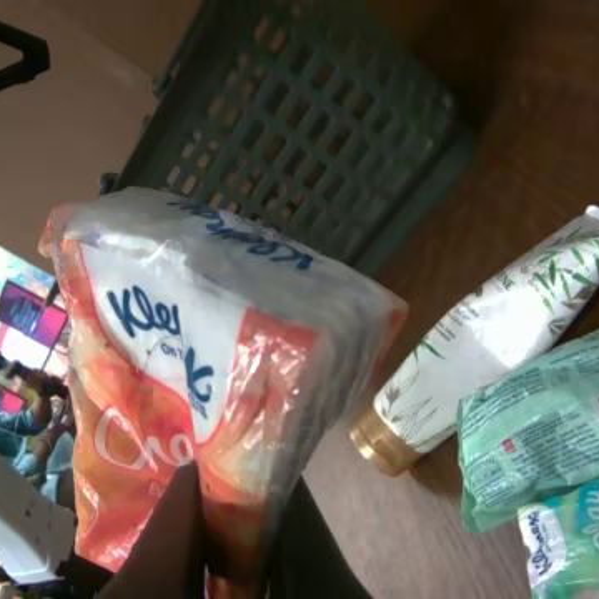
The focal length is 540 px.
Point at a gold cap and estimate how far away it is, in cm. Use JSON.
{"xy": [383, 448], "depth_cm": 35.9}
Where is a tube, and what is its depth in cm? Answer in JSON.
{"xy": [508, 321], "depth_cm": 32.2}
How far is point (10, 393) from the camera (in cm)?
289.9
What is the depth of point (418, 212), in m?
0.537
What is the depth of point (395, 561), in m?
0.352
